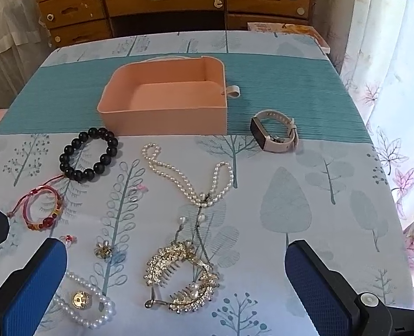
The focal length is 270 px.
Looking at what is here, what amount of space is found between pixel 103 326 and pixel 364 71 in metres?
0.742

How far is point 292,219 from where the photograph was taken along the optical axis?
0.290 metres

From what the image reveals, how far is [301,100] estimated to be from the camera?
415 millimetres

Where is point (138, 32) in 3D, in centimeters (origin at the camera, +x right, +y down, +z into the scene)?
(-29.1, -60.0, 106.5)

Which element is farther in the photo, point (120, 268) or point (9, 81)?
point (9, 81)

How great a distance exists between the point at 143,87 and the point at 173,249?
0.293 meters

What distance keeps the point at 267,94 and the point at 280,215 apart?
0.715ft

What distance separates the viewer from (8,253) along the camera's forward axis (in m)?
0.263

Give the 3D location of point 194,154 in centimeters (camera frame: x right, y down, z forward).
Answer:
(-1.6, -1.8, 35.2)

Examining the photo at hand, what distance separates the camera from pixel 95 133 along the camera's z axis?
37.2cm

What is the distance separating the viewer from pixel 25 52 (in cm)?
101.5

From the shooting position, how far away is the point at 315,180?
31.9cm

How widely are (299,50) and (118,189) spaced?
0.464 m

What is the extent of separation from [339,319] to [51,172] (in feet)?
1.253

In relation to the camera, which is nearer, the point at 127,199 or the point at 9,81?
the point at 127,199

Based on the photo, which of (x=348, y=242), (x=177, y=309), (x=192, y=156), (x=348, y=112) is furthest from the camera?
(x=348, y=112)

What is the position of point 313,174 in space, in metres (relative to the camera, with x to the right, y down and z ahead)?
(0.135, 0.008, 0.325)

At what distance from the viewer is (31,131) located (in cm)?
39.9

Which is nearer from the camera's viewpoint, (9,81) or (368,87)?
(368,87)

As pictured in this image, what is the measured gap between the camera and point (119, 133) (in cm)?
37.3

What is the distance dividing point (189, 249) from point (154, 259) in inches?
1.43

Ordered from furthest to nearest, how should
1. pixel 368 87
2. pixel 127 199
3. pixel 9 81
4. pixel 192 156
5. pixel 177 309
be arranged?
1. pixel 9 81
2. pixel 368 87
3. pixel 192 156
4. pixel 127 199
5. pixel 177 309

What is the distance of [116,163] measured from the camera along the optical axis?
346 mm
